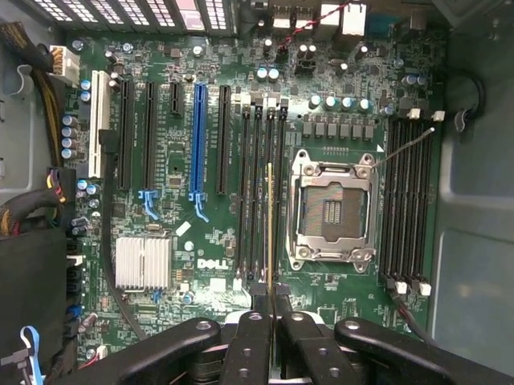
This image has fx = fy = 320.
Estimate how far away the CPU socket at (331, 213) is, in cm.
27.1
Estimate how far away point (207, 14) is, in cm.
23.2
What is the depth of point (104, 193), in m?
0.257
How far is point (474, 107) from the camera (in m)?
0.238
